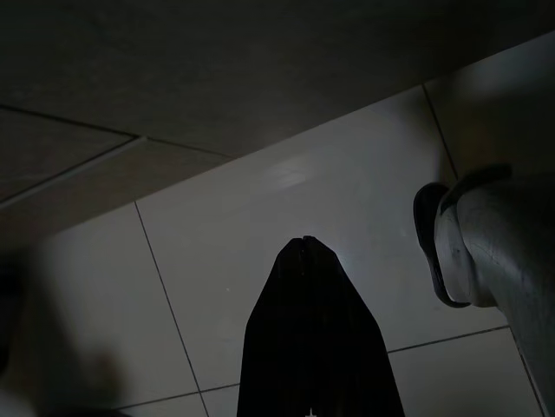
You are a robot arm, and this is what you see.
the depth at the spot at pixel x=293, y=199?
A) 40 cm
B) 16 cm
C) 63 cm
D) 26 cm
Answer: C)
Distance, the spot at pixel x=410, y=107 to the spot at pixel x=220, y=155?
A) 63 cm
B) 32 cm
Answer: B)
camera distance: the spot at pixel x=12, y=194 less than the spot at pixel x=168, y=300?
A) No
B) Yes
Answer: B)
